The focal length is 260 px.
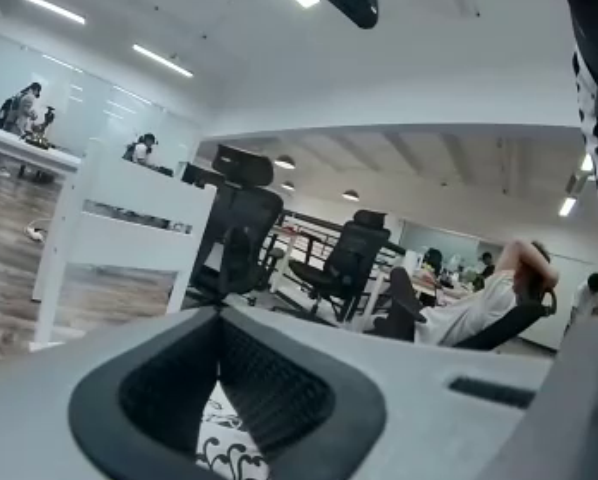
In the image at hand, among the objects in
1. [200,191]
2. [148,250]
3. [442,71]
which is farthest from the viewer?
[442,71]

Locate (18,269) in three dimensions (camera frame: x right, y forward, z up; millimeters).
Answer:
(-1585, 966, -275)

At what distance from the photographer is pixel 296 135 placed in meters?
3.79

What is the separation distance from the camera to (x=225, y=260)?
53.62 inches

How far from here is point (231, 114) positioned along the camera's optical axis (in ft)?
15.96

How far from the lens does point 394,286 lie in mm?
1671

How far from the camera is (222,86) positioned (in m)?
5.22

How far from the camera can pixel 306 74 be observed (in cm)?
358.2

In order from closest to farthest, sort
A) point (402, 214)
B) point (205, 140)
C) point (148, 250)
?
1. point (148, 250)
2. point (205, 140)
3. point (402, 214)

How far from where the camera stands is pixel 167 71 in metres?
4.22

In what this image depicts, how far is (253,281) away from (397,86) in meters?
2.64

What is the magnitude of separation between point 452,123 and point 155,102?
522.3cm

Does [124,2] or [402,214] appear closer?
[124,2]

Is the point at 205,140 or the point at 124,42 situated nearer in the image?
the point at 124,42

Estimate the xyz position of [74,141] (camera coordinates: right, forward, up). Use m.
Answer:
(-4.246, 3.489, 1.775)

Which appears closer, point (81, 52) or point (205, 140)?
point (81, 52)

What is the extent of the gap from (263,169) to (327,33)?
340.6 cm

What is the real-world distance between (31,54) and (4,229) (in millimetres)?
4161

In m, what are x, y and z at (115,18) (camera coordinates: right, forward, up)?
(-3.218, 2.892, 4.164)

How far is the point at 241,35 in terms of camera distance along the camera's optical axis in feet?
11.53

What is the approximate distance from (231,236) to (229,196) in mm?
223

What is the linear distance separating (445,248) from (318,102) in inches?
209.67

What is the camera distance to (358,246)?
2.51 meters
